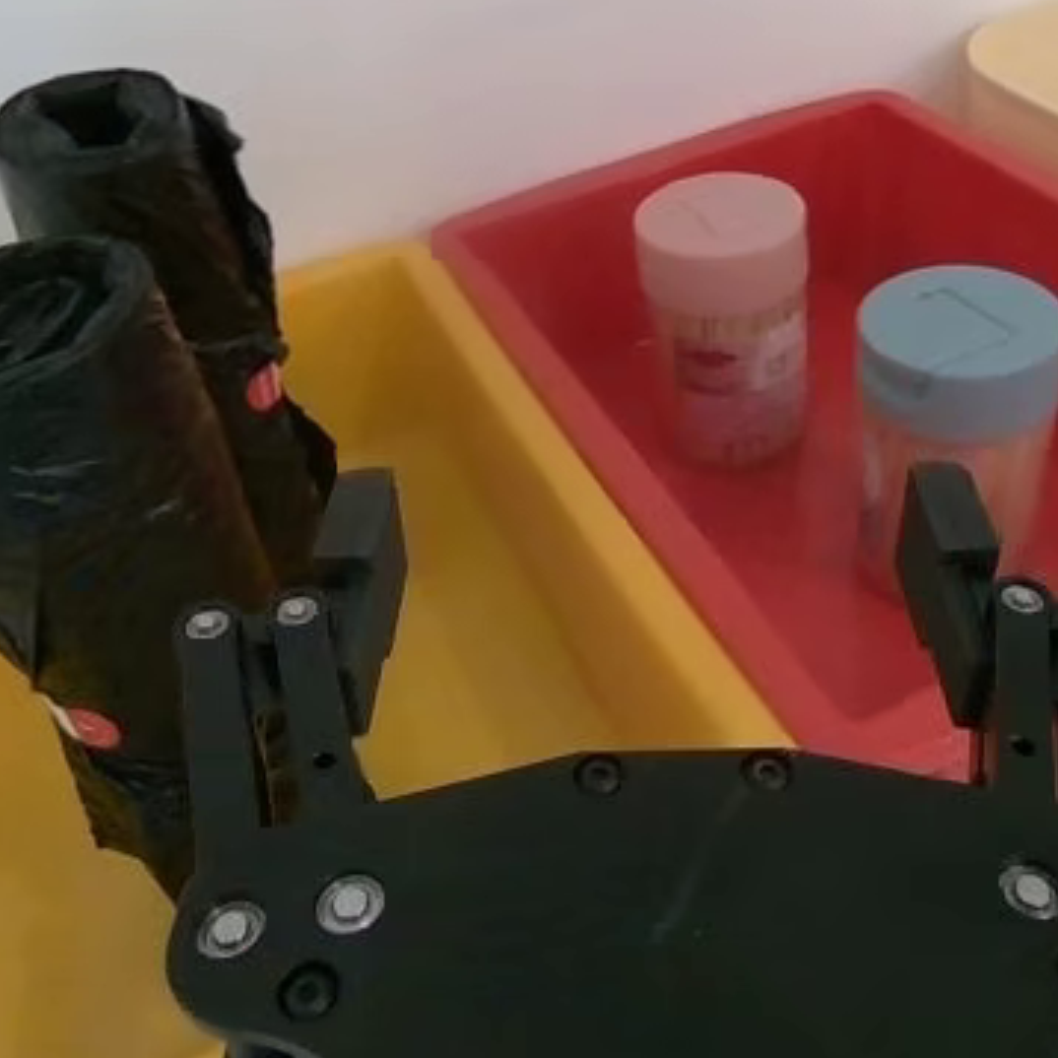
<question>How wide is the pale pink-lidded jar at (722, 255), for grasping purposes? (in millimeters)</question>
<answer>44 millimeters</answer>
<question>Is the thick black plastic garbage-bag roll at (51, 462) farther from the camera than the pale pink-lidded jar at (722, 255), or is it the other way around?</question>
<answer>the pale pink-lidded jar</answer>
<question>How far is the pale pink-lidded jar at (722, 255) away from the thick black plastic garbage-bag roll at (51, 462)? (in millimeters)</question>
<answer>198 millimeters</answer>
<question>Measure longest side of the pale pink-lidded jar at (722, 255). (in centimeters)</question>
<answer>9.0 centimeters</answer>
